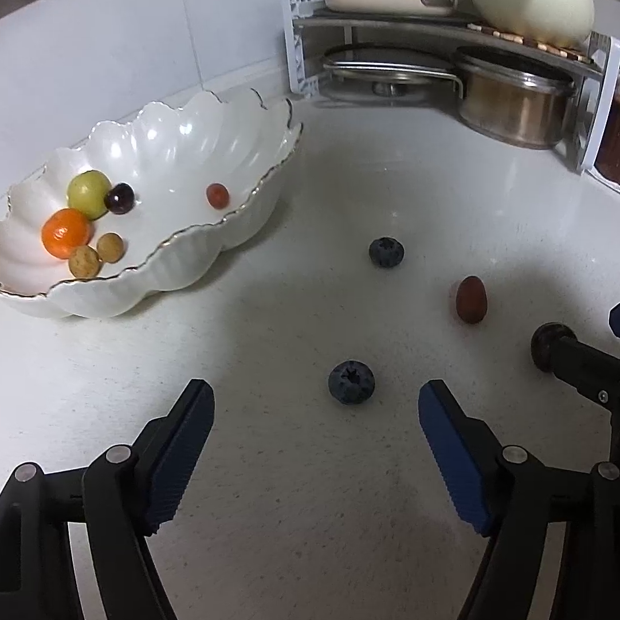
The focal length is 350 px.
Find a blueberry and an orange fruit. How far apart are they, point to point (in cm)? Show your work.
Blueberry: pixel (353, 378), depth ≈ 16.4 cm
Orange fruit: pixel (66, 231), depth ≈ 23.7 cm
Difference across the image ≈ 24.4 cm
Depth difference = 23.7 - 16.4 = 7.3 cm
Total distance = √(difference across the image² + depth difference²) = √(24.4² + 7.3²) = 25.5 cm
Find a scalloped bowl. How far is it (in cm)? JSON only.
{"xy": [168, 153], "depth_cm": 33.1}
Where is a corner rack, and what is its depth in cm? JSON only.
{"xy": [305, 11], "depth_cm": 36.3}
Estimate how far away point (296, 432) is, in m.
0.162
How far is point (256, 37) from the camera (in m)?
0.407
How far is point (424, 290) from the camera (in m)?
0.214
